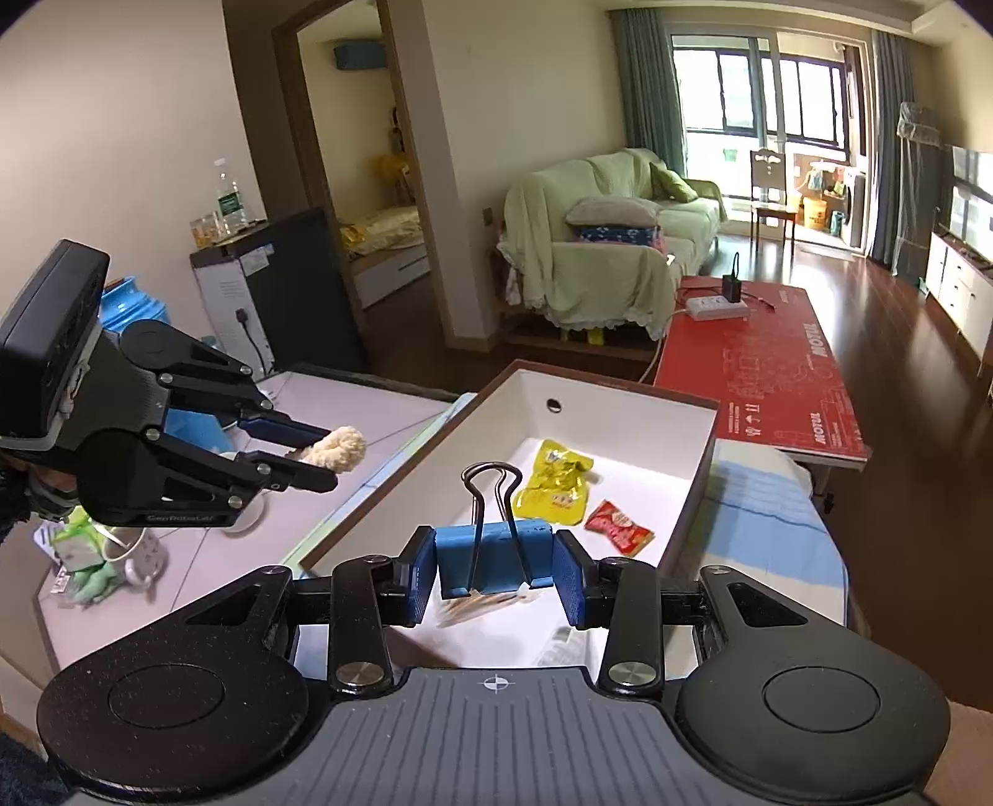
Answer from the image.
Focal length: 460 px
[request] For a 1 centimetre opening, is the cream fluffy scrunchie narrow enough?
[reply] Nope.
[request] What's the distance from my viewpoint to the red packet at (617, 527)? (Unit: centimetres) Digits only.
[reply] 45.6
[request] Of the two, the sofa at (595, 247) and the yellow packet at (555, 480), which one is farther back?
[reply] sofa
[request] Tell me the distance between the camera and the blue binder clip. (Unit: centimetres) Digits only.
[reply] 12.3
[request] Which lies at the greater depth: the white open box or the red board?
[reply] red board
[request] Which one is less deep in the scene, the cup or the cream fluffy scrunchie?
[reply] cream fluffy scrunchie
